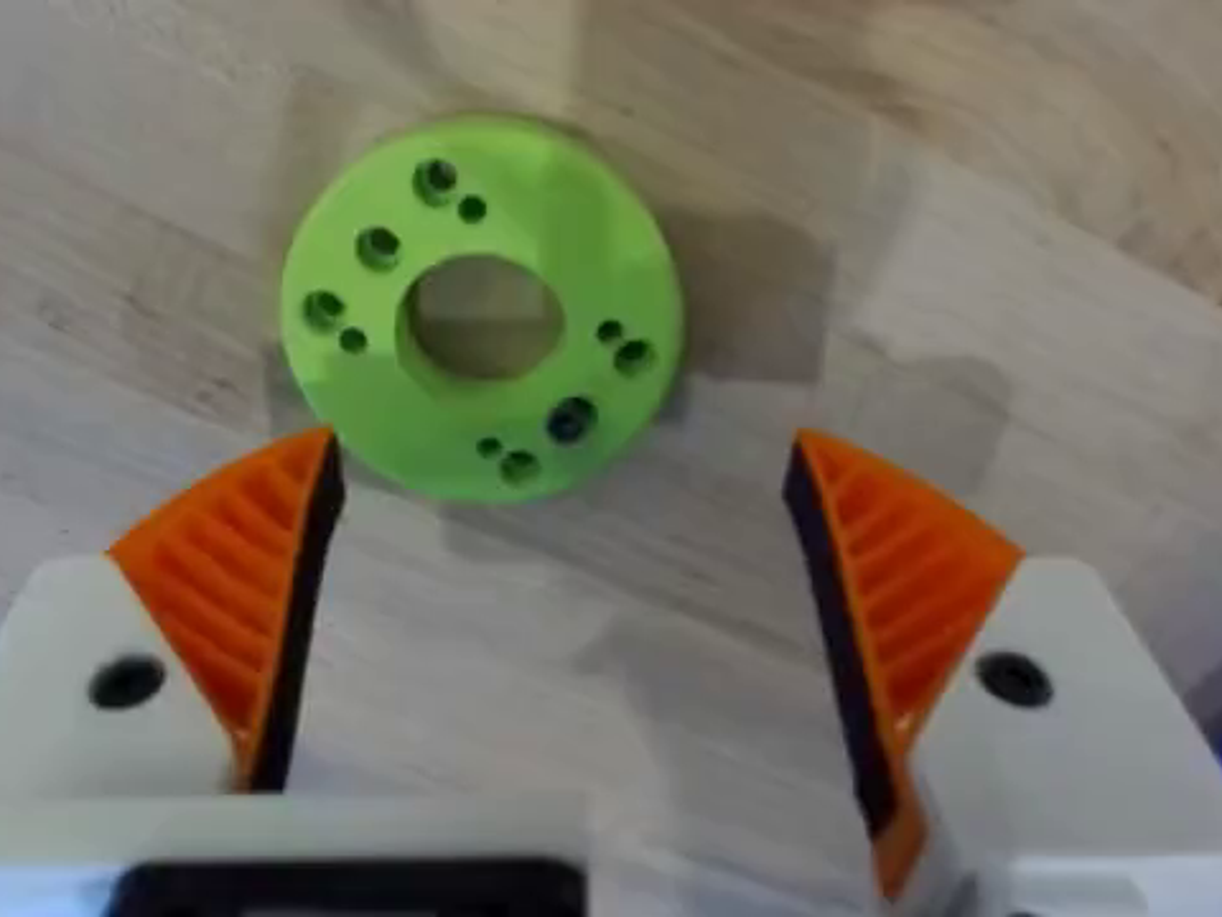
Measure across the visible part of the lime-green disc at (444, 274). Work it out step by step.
Physical size ≈ 8.5 cm
Edges: (343, 173), (620, 450)
Apparent size = √((620 - 343)² + (450 - 173)²) = 392 px
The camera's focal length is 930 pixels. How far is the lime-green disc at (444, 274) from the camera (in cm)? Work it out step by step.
Distance from the camera = focal length × physical size / apparent size = 930 × 8.5 / 392 = 20.2 cm
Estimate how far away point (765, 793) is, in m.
0.297
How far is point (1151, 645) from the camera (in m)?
0.267
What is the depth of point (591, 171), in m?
0.188
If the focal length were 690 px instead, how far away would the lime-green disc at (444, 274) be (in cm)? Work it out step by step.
Distance from the camera = focal length × physical size / apparent size = 690 × 8.5 / 392 = 15.0 cm
